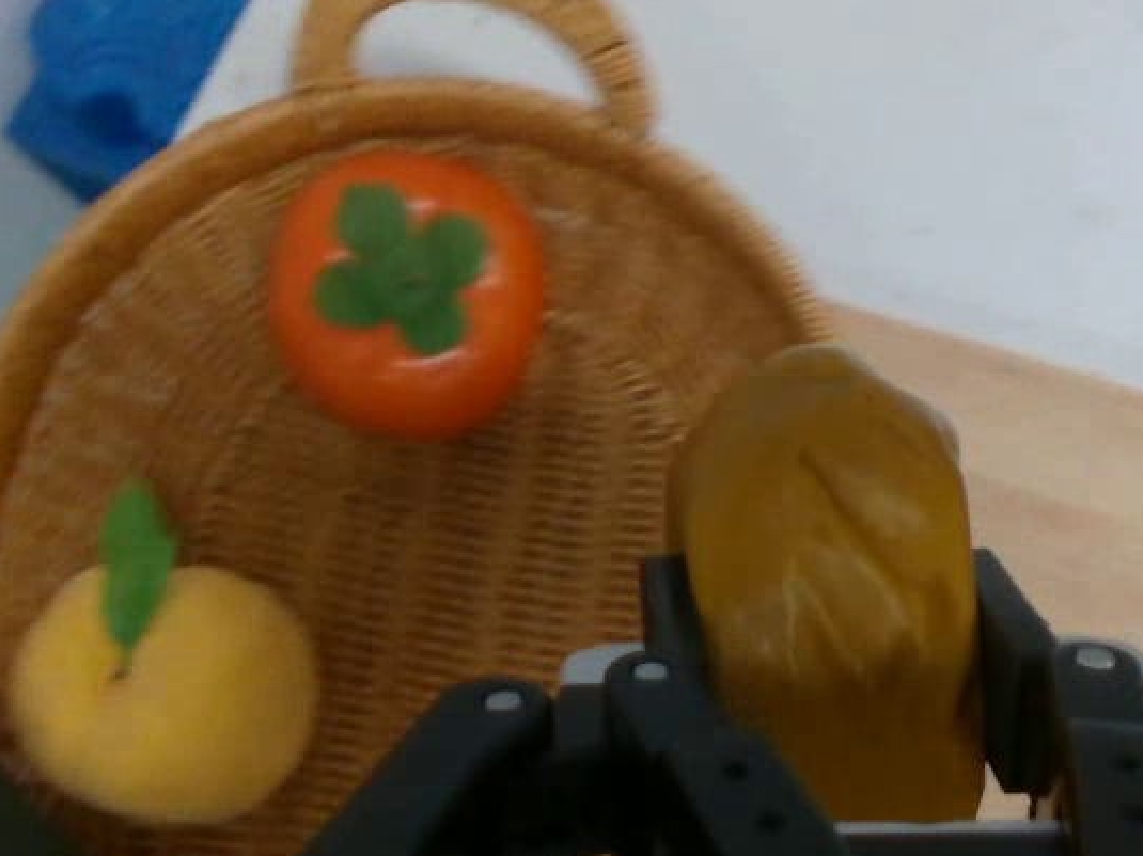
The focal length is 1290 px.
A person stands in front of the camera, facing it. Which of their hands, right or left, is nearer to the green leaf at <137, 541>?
Right
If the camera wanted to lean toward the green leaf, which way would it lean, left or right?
Left
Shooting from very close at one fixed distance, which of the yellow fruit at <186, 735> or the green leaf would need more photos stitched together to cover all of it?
The yellow fruit
